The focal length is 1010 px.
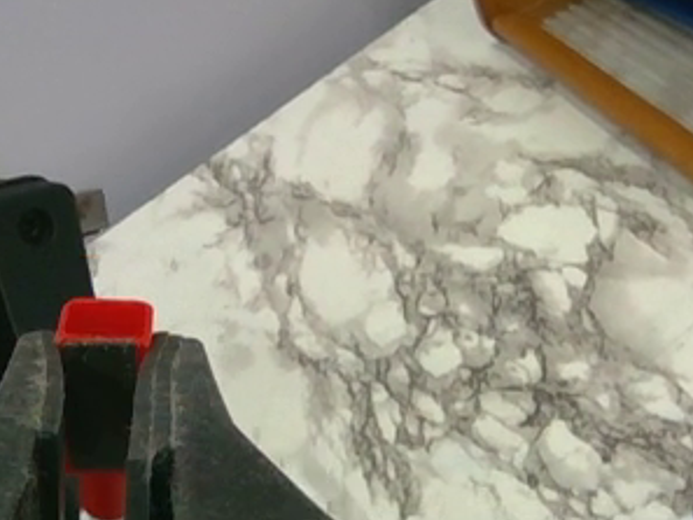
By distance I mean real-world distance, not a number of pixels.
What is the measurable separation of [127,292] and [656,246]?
0.336 metres

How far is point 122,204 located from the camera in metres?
0.798

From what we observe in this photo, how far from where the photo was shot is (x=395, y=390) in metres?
0.545

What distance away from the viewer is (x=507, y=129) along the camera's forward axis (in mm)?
660

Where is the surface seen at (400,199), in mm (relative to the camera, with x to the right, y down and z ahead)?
(31, -38, 652)

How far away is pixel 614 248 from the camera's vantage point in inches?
22.08

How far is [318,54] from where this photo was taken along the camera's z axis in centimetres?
82.4

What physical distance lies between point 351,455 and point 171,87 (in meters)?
0.365

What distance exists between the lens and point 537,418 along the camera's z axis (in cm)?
50.5

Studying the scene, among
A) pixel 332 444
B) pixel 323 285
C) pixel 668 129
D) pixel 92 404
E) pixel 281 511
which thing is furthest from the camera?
pixel 323 285

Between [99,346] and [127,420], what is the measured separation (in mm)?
28

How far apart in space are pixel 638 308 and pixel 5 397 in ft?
1.497

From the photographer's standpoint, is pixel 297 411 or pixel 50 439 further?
pixel 297 411

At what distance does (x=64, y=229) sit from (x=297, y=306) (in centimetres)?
42.0

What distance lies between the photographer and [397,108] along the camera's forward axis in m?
0.718

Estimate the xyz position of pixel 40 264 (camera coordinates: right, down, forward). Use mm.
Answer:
(-61, 1, 194)

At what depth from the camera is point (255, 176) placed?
72.6 centimetres

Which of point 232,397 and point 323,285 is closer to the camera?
point 232,397

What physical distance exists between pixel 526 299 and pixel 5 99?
1.300 ft

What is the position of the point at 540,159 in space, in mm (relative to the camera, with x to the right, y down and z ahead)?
(112, -60, 630)

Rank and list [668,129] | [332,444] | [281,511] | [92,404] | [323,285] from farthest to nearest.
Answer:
1. [323,285]
2. [668,129]
3. [332,444]
4. [92,404]
5. [281,511]

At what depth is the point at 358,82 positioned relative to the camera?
2.488 ft

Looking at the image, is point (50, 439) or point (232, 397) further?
point (232, 397)
